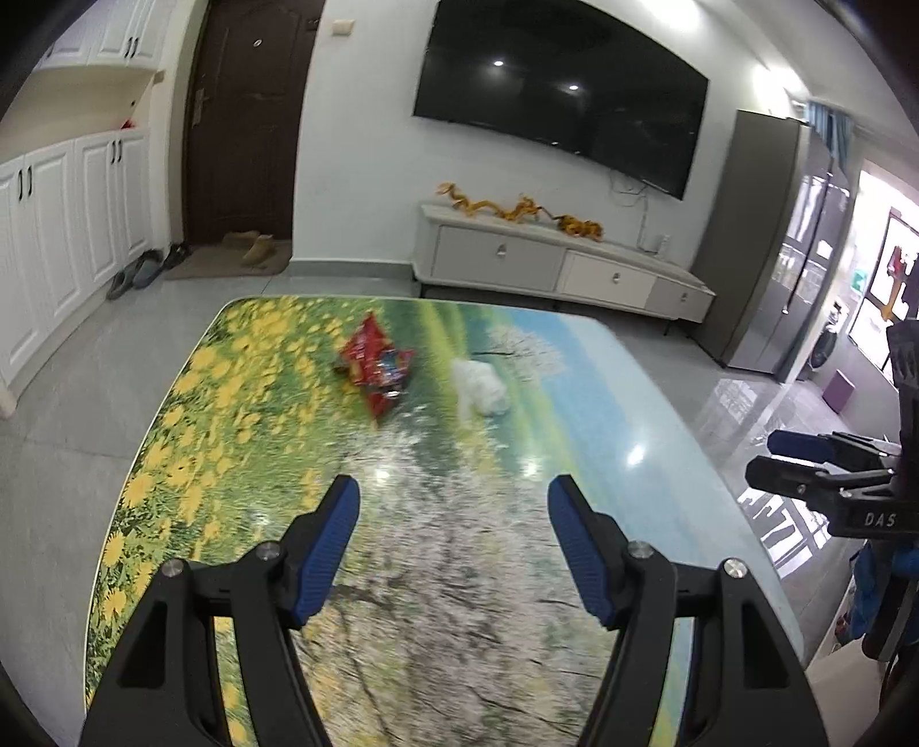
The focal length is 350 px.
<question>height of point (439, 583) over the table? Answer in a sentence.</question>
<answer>Measured up from the table, point (439, 583) is at 0 millimetres.</answer>
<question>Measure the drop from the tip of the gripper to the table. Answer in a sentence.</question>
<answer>The fingertips are 109 millimetres off the table.</answer>
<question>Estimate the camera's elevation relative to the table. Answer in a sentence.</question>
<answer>The lens's height over the table is 216 millimetres.</answer>
